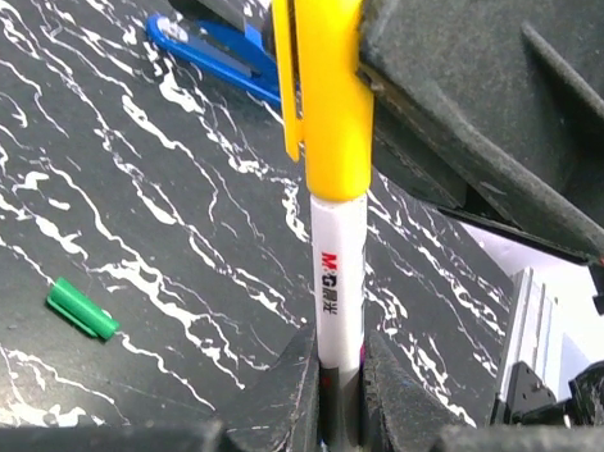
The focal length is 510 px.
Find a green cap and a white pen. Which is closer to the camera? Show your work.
Green cap: pixel (82, 309), depth ≈ 27.6 cm
White pen: pixel (335, 290), depth ≈ 9.6 cm
Compare the depths: 9.6 < 27.6
Answer: white pen
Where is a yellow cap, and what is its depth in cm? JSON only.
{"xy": [322, 83], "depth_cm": 7.0}
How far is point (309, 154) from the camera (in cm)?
7.9
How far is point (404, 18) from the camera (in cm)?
6.5
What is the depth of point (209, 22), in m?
0.432
